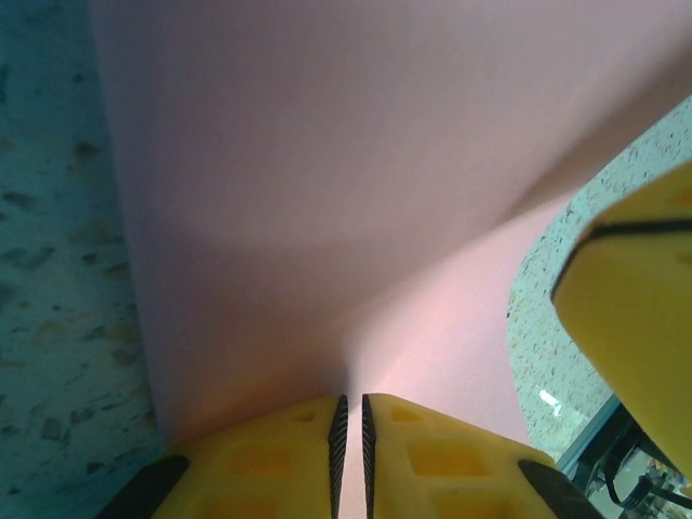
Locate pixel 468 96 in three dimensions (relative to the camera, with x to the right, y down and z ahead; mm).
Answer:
(24, -32, 83)

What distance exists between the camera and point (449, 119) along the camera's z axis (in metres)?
0.082

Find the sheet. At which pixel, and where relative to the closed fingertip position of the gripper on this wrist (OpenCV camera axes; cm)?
[325,195], offset (-0.5, -4.5, -2.4)

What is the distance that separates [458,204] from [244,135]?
0.054 metres

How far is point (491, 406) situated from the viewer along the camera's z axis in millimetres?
152

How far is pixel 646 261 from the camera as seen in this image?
52 millimetres

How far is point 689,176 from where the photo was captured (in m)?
0.060

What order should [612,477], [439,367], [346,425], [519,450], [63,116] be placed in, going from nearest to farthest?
[63,116] → [519,450] → [346,425] → [439,367] → [612,477]

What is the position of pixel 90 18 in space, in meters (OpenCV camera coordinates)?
(-0.026, -0.024, 0.042)

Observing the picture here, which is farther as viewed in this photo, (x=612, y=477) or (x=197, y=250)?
(x=612, y=477)

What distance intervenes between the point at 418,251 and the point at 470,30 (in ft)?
0.142

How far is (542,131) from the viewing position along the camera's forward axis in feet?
0.353

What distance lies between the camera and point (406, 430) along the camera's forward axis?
0.071 meters

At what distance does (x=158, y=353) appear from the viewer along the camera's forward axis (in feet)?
0.198

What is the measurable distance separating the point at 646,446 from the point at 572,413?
0.533 feet

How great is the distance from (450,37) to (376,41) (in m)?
0.018

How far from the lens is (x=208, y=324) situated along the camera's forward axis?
64mm

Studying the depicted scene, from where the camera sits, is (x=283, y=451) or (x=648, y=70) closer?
(x=283, y=451)
